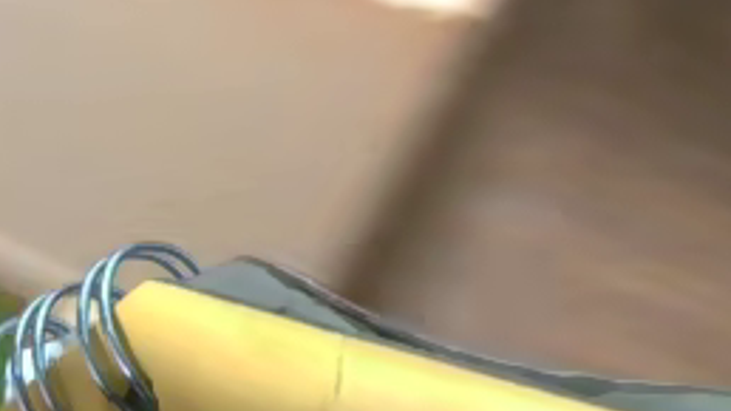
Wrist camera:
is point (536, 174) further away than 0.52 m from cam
No
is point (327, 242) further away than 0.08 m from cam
Yes
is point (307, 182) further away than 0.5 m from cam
No
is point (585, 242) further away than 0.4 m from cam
No
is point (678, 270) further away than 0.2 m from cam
Yes
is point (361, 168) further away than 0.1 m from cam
Yes
